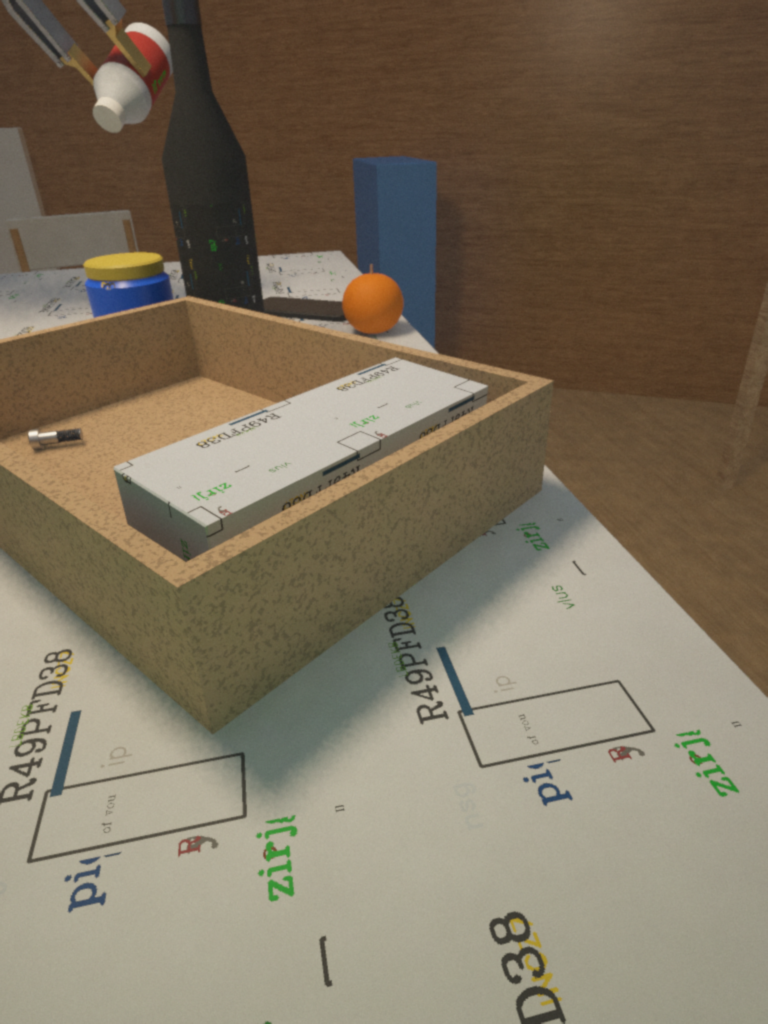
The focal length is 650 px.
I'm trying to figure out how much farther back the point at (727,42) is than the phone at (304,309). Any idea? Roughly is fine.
145 cm.

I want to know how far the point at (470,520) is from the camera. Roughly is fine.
37 cm.

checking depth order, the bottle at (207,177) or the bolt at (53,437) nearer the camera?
The bolt.

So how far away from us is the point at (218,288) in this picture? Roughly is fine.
63 cm.

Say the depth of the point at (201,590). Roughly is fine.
23 cm.

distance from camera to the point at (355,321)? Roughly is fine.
73 cm.

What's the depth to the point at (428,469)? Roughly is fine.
32 cm.

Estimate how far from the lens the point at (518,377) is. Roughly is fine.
40 cm.

